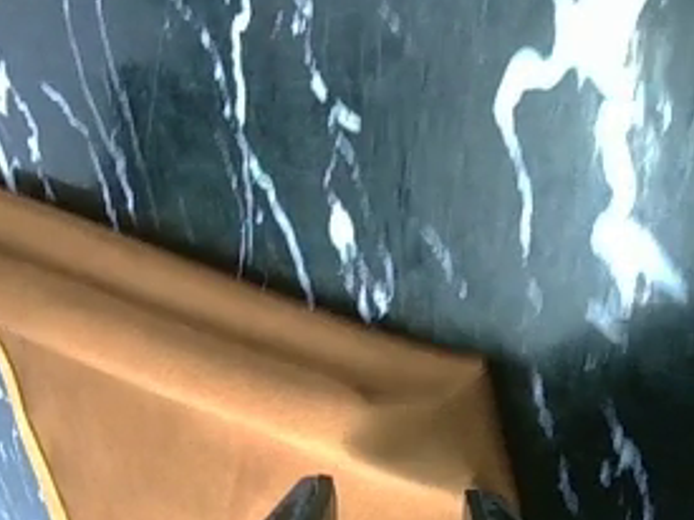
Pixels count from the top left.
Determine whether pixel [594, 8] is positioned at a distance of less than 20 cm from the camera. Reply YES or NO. YES.
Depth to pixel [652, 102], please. 10.3 cm.
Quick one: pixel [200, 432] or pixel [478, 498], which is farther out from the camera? Pixel [200, 432].
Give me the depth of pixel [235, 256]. 19.0 cm.
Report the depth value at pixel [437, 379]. 14.4 cm.
